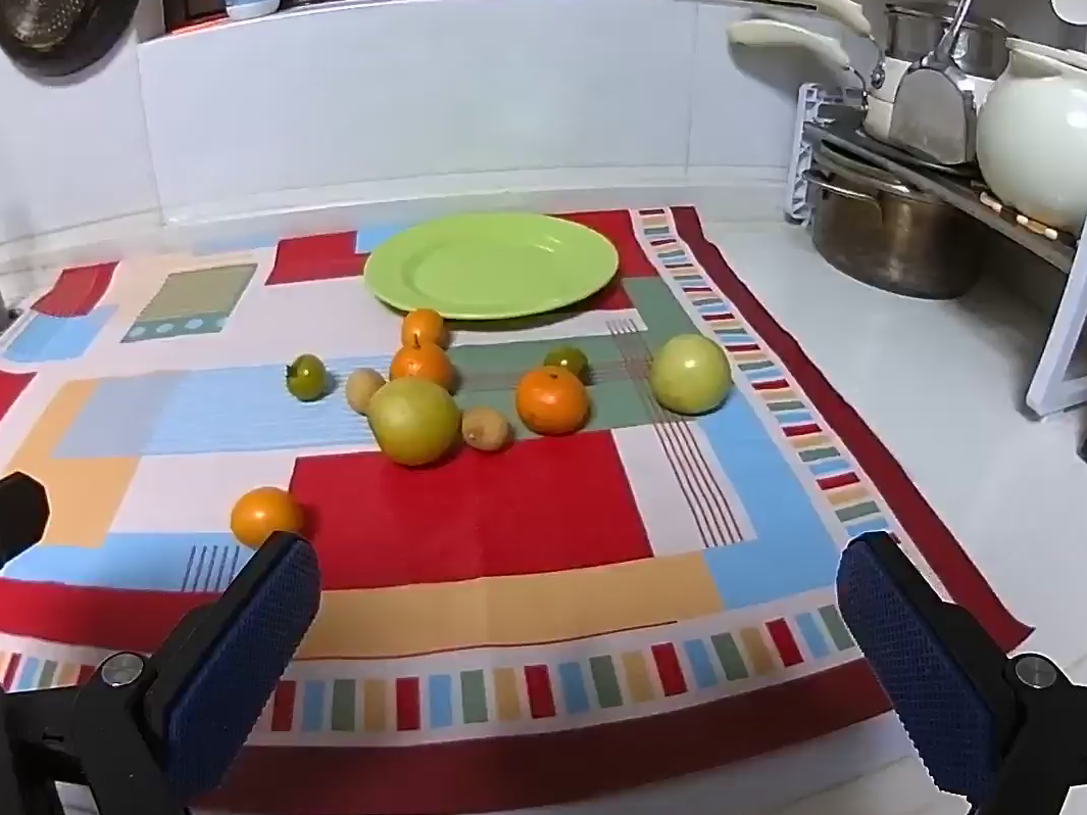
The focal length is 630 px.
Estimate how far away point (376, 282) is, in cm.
49.8
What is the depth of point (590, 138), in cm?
63.5
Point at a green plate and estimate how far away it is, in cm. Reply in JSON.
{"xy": [482, 265], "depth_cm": 55.8}
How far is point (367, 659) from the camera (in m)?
0.232
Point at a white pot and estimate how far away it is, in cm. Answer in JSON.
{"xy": [1067, 144], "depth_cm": 31.5}
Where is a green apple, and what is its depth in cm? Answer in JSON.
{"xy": [692, 379], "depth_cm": 36.8}
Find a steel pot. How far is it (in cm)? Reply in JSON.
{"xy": [902, 241], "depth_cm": 52.3}
